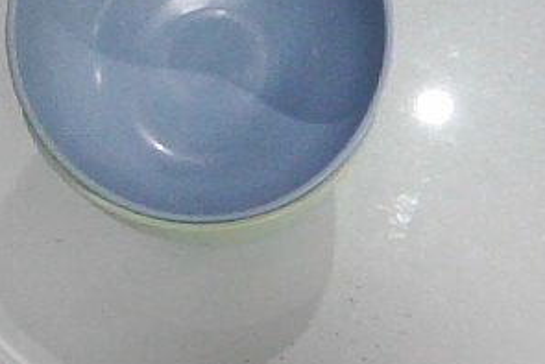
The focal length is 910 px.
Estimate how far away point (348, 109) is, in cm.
34.1
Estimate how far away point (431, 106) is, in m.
0.399
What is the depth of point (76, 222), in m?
0.374
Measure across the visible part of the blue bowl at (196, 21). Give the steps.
Actual span ≈ 13.2 cm
Edge pixels: (8, 41), (387, 41)
Apparent span = 387 − 8 = 379 px
